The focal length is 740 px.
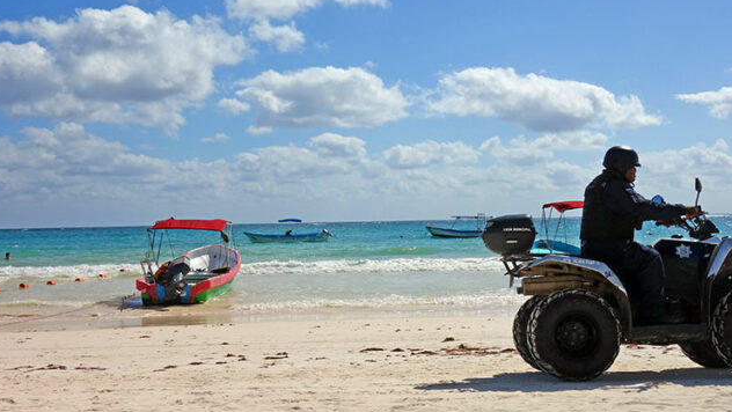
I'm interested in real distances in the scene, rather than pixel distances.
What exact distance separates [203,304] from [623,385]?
51.5 feet

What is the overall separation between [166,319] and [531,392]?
12.3 m

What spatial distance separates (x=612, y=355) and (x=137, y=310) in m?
15.1

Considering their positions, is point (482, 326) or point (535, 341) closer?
point (535, 341)

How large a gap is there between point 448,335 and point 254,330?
3.85m

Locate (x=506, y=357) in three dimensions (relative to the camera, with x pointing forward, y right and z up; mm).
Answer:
(8882, 1697, -1819)

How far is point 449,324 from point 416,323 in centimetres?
75

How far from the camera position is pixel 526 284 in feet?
23.1

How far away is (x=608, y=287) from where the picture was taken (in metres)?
6.73

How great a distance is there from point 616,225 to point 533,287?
970mm

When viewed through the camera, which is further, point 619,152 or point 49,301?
point 49,301

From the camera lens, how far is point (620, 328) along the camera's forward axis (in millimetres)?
6679

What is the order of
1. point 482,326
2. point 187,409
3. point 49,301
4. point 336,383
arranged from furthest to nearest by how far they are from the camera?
point 49,301 → point 482,326 → point 336,383 → point 187,409

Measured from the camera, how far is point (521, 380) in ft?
23.2

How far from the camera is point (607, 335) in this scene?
664 centimetres

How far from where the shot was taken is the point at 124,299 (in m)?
21.7

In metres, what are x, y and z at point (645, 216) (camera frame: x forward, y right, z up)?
(6.39, 2.45, -0.10)

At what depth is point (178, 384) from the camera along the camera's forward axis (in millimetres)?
7773

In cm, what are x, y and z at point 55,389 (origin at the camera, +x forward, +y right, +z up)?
(776, -319, -189)

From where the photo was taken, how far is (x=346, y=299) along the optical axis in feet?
64.0

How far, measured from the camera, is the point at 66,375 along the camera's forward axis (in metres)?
8.97

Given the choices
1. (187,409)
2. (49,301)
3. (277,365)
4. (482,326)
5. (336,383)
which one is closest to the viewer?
(187,409)

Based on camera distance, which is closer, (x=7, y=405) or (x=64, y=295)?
(x=7, y=405)
